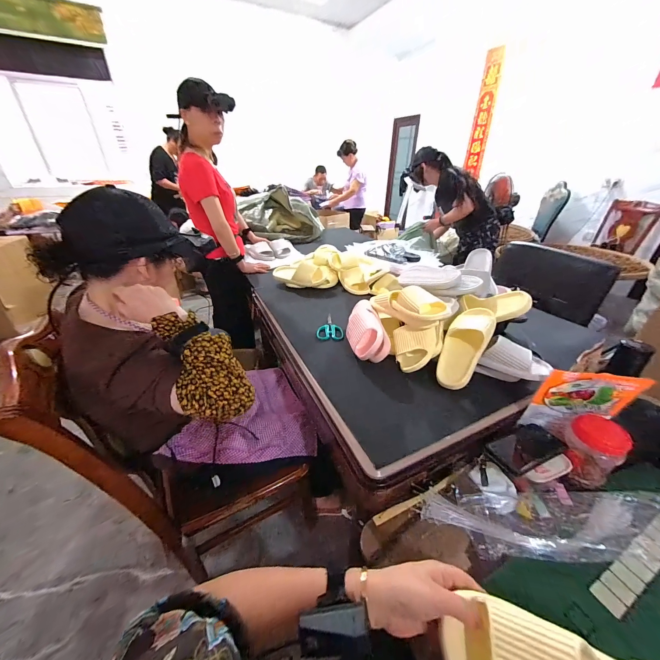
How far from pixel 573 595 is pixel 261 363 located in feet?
3.96

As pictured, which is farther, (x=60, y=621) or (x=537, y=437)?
(x=60, y=621)

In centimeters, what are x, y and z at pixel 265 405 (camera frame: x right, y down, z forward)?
(-23.0, 26.7, 98.6)

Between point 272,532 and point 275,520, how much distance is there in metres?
0.04

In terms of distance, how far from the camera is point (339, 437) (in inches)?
22.95

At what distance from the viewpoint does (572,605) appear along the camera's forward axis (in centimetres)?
42.8

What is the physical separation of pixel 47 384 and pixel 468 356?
90.7 cm

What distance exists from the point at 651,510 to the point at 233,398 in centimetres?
81.2

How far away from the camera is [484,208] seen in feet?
6.00

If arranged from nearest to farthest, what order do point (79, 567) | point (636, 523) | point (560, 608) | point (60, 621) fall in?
point (560, 608) < point (636, 523) < point (60, 621) < point (79, 567)

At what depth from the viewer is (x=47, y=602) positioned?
84.6 cm

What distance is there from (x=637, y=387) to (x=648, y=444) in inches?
8.80

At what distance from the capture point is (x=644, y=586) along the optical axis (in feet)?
1.46

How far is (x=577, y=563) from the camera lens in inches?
18.31

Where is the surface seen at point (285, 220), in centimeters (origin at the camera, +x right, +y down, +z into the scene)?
(-32.3, -79.8, 201.7)

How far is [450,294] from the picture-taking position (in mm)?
812

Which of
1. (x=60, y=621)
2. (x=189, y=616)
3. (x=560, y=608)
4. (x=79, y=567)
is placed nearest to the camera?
(x=189, y=616)

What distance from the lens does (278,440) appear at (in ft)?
2.72

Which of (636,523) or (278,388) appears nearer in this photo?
(636,523)

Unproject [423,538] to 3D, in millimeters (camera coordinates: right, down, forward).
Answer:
(171, 379, 505)

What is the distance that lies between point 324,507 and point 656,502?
963 millimetres

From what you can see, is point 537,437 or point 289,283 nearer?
point 537,437

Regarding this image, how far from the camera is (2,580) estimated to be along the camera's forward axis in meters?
0.94
